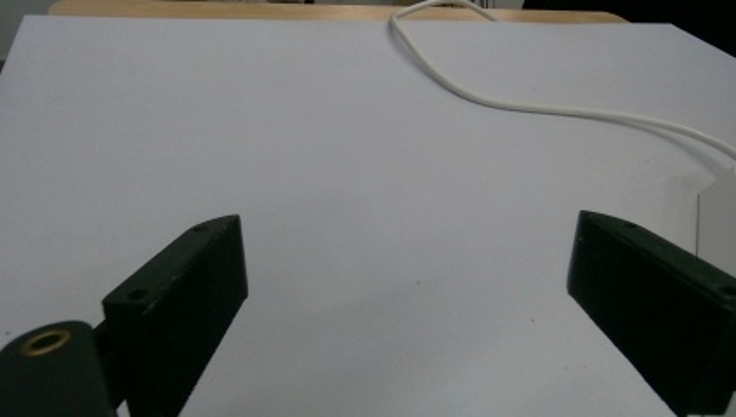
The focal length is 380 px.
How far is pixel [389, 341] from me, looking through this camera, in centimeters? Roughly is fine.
About 16 centimeters

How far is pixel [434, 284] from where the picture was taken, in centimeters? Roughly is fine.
About 19 centimeters

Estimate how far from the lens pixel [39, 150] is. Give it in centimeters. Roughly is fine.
About 21 centimeters

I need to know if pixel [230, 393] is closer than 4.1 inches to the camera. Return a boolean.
False

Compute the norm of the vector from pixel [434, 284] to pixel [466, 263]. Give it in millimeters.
About 24 millimeters

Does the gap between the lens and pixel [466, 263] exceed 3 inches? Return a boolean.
True

